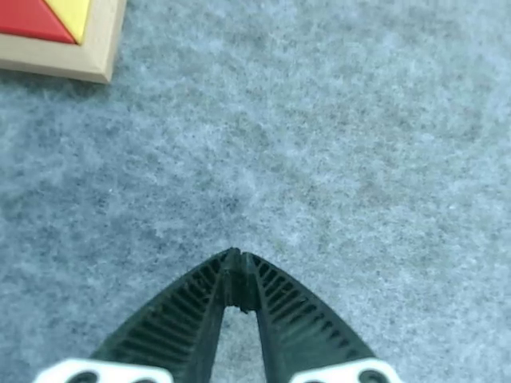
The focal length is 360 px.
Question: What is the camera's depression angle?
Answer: 82°

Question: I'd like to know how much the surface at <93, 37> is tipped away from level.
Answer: 1°

